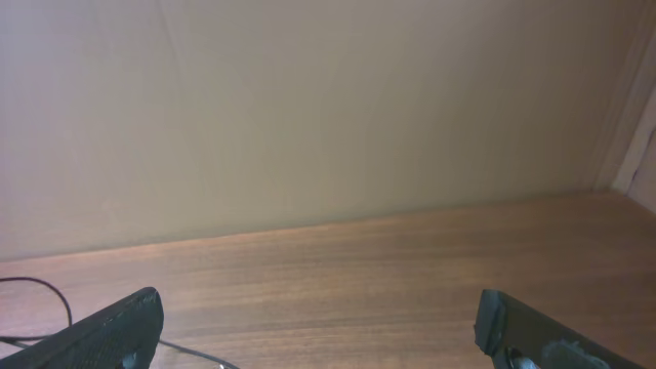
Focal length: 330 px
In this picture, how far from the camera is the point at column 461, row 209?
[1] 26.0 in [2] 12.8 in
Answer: 1
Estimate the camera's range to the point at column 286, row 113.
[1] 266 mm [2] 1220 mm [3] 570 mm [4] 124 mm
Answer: 3
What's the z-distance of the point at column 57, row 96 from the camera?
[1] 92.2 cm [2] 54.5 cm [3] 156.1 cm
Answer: 2
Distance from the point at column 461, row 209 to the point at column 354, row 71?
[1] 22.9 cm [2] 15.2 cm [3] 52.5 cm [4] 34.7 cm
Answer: 4
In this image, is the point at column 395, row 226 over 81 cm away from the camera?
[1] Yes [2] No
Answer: 2
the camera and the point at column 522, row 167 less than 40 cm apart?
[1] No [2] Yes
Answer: 1
